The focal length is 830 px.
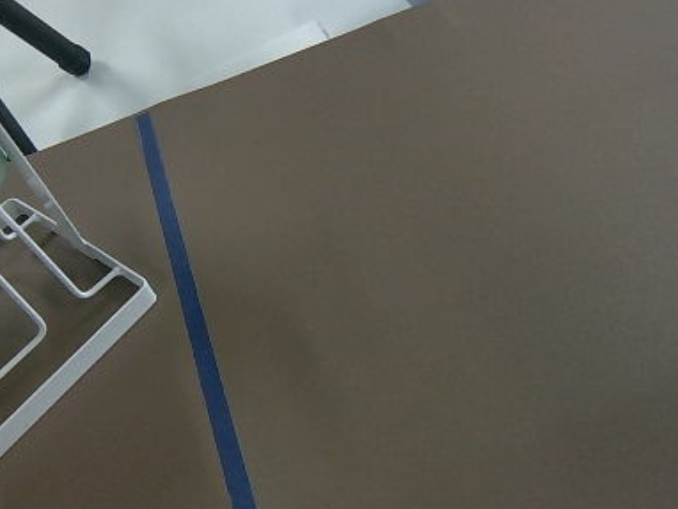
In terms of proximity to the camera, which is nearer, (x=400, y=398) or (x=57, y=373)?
(x=400, y=398)

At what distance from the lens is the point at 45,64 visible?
797 mm

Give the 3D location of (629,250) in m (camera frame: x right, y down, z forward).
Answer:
(0.139, -0.002, 0.390)

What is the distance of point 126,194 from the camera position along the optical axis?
49.4 cm

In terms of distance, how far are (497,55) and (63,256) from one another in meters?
0.28

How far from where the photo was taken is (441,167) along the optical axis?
0.45 m

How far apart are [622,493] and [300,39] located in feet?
1.72

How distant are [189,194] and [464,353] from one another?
0.20 m

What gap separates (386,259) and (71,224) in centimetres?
19.3

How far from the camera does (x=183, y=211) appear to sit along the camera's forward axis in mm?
475

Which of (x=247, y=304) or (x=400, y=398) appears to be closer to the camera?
(x=400, y=398)

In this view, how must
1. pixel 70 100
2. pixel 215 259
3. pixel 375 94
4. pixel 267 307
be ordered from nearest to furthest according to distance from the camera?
pixel 267 307
pixel 215 259
pixel 375 94
pixel 70 100

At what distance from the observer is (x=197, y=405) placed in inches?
15.35

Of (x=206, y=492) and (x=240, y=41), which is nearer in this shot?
(x=206, y=492)

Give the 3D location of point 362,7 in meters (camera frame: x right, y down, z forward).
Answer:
(0.022, -0.222, 0.748)

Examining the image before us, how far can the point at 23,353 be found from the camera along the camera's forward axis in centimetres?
42.2

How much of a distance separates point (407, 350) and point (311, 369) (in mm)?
46

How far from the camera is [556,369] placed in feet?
1.18

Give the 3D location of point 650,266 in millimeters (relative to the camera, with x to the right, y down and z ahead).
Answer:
(146, 6, 382)

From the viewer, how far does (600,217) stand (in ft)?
1.33

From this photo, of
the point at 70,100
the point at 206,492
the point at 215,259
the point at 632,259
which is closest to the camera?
the point at 206,492

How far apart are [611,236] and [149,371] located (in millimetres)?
235

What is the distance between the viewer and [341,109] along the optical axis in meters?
0.50
